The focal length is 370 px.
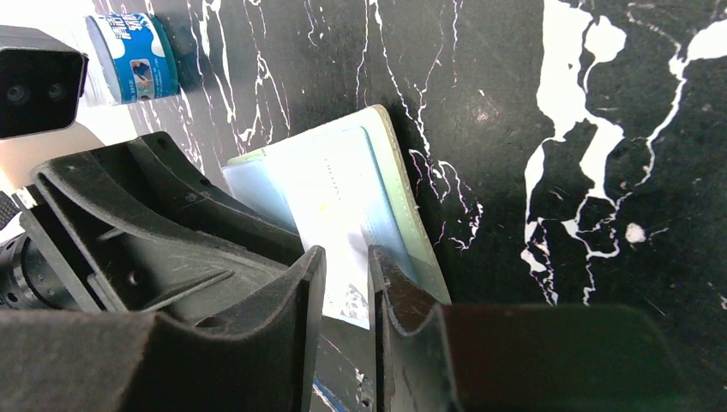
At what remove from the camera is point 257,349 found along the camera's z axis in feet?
0.205

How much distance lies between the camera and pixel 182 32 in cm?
25.6

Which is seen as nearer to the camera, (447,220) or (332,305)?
(447,220)

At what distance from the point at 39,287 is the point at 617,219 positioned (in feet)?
0.821

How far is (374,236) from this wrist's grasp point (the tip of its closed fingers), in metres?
0.014

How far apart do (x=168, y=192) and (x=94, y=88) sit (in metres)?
0.139

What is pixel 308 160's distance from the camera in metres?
0.162

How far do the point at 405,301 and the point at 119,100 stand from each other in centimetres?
30.0

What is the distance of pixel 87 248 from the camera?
0.160 metres

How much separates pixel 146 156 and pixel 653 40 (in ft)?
0.690

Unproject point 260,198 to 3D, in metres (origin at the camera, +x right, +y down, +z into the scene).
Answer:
(-0.060, -0.007, 0.216)

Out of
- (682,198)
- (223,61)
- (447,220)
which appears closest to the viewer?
(682,198)

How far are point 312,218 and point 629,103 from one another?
13.0 centimetres

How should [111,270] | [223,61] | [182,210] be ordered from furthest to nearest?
[223,61] → [182,210] → [111,270]

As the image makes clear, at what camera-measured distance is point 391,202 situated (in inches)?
5.36

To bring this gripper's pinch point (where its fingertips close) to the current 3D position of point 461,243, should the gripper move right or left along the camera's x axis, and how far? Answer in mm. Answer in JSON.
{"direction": "right", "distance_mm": 41}

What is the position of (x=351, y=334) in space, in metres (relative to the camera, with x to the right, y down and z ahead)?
(-0.008, 0.073, 0.219)

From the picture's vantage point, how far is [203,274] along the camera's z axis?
0.561 feet

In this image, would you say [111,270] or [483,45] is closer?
[483,45]

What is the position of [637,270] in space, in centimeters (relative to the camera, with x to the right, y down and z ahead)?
(6.5, 1.4, 8.7)

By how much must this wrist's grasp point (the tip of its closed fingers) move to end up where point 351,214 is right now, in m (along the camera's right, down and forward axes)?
(0.003, -0.016, 0.005)

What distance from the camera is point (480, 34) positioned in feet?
0.316

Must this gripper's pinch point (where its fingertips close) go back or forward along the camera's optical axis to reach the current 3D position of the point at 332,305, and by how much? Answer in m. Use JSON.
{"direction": "forward", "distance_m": 0.045}

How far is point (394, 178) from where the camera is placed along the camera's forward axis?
13.0cm

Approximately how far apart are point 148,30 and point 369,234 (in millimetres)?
252

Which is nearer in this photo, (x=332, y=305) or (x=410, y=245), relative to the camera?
(x=410, y=245)

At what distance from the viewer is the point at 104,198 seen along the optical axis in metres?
0.159
